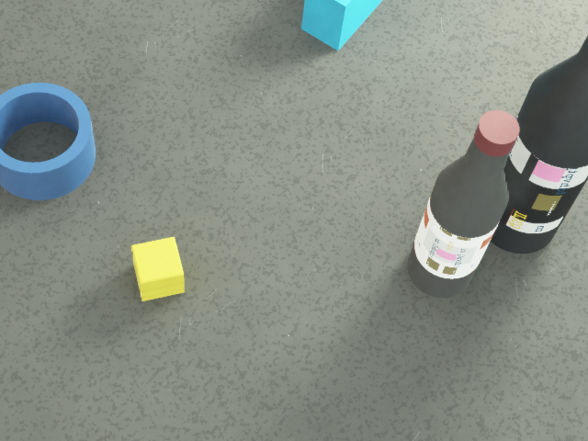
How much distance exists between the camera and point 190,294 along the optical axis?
96.9 cm

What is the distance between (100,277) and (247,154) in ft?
0.61

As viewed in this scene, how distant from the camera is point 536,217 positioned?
952 millimetres

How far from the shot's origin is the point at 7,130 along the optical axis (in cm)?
102.4

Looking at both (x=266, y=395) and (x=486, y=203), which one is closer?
(x=486, y=203)

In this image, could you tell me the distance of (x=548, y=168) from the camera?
88.7 cm

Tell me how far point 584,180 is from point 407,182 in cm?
18.5

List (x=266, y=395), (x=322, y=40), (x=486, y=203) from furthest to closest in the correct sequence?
(x=322, y=40) → (x=266, y=395) → (x=486, y=203)

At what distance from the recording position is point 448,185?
0.86m

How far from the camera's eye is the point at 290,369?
94.1 centimetres

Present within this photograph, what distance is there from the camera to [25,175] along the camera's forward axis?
96.7 centimetres

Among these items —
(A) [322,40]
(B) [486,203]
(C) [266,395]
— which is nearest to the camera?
(B) [486,203]

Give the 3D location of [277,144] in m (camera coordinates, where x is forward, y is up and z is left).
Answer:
(1.052, 0.073, 0.016)

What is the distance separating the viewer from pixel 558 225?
98.4 centimetres

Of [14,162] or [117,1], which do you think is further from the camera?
[117,1]

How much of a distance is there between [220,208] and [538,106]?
314 mm

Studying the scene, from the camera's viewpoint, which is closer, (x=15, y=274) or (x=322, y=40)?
(x=15, y=274)

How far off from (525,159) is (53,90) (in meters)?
0.43

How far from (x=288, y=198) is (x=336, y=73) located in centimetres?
15.5

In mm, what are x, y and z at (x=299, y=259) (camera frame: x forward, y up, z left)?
(993, -35, -5)

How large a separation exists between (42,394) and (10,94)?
27.9cm

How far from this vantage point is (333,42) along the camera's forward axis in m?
1.11

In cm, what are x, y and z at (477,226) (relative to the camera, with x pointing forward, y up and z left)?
(86.8, -0.5, -14.6)
